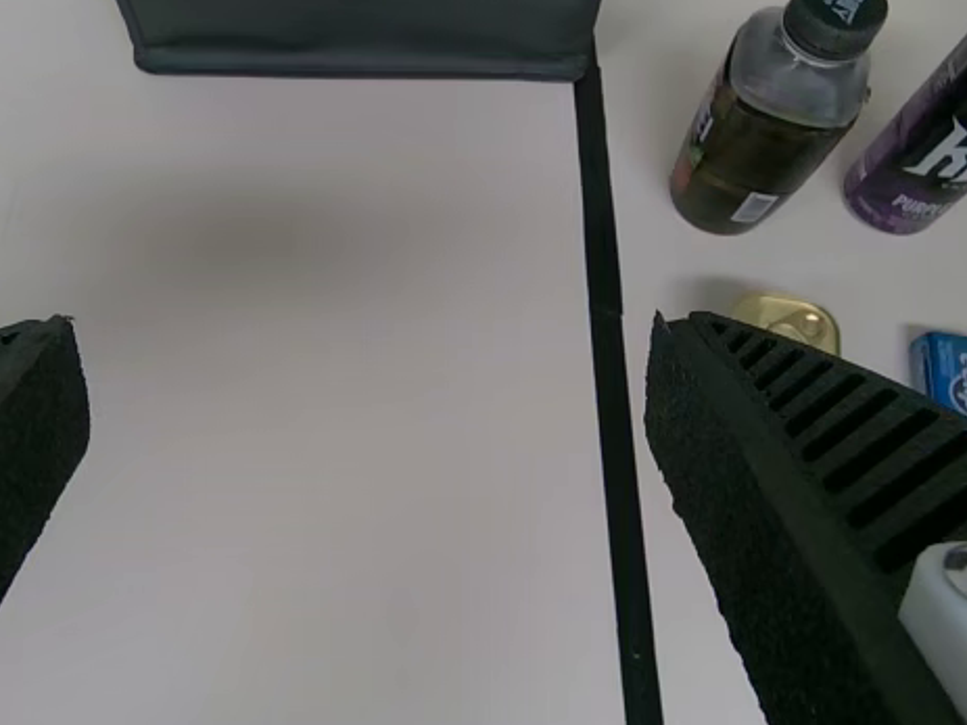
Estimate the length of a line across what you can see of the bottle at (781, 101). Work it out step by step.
Real size ≈ 6.6 cm
Opposite edges: (720, 71), (844, 133)
Apparent size = √((844 − 720)² + (133 − 71)²) = 139 px
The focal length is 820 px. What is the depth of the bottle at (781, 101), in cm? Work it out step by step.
Distance = focal length × real size / apparent size = 820 × 6.6 / 139 = 38.9 cm
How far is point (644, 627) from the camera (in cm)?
40.5
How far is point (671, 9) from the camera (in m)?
0.574
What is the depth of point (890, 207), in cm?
47.9
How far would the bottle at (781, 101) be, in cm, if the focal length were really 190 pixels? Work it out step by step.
Distance = focal length × real size / apparent size = 190 × 6.6 / 139 = 9.0 cm
